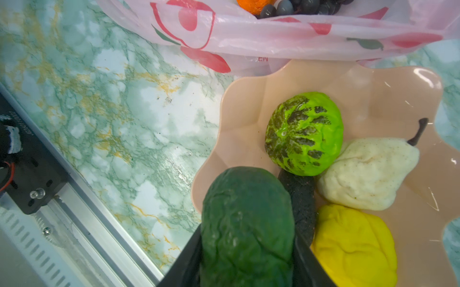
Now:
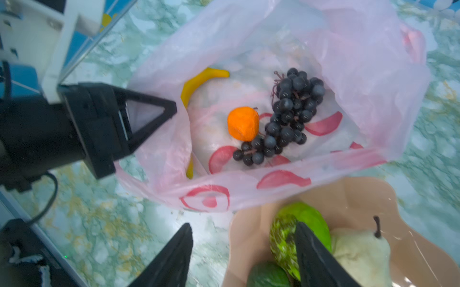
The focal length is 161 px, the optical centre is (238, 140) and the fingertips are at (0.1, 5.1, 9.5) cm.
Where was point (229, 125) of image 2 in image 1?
out of view
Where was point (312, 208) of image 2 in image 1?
[328, 96]
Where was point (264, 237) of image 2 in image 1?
[260, 135]
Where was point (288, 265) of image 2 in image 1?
[286, 150]
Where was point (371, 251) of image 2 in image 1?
[393, 156]
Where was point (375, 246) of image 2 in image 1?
[402, 152]
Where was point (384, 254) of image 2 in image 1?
[408, 164]
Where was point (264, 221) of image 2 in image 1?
[265, 112]
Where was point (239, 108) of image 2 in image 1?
out of view
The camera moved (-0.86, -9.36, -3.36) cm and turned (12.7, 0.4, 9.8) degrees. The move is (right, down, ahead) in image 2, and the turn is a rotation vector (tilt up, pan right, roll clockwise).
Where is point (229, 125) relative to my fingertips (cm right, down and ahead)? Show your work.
Match in image 1: out of view, so can't triangulate
Estimated depth ≈ 24.1 cm
Right of the camera ≈ -1.4 cm
Down from the camera ≈ -2.1 cm
Offset = (right, down, depth) - fingertips = (-1.4, -2.1, 24.1) - (0.1, 5.1, 9.5) = (-1.5, -7.2, 14.6) cm
Between the fingers? no
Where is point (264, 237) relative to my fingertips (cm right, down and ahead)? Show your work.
Match in image 1: (260, 135)
Lens distortion: small, but non-square pixels can throw off triangulation
Estimated depth ≈ 22.0 cm
Right of the camera ≈ 3.5 cm
Down from the camera ≈ 12.4 cm
Offset = (right, down, depth) - fingertips = (3.5, 12.4, 22.0) - (0.1, 5.1, 9.5) = (3.4, 7.3, 12.5) cm
Between the fingers? no
